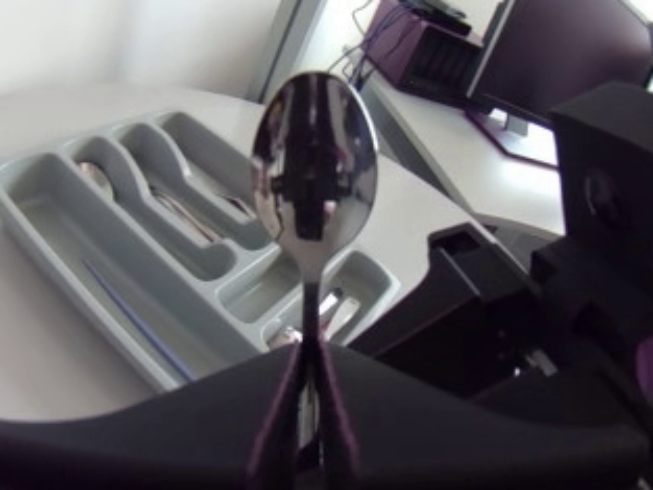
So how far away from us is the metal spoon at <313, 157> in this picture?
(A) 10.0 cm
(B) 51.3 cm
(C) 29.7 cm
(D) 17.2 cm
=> (A)
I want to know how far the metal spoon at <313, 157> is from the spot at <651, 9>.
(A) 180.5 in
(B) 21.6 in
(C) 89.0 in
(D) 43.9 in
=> (C)
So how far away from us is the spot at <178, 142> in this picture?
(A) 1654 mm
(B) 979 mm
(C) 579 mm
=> (C)
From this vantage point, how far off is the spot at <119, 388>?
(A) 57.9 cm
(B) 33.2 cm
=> (B)
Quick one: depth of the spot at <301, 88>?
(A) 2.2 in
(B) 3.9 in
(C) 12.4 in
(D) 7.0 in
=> (B)
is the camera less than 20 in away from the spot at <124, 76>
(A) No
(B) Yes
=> (A)
